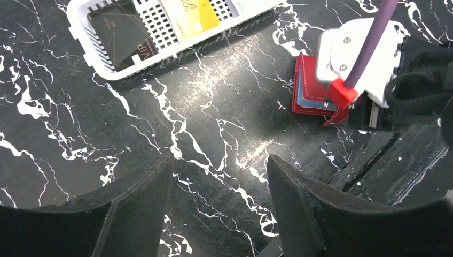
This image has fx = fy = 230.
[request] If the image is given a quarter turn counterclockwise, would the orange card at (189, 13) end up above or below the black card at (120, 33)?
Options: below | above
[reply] above
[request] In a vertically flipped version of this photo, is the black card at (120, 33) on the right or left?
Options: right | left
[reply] left
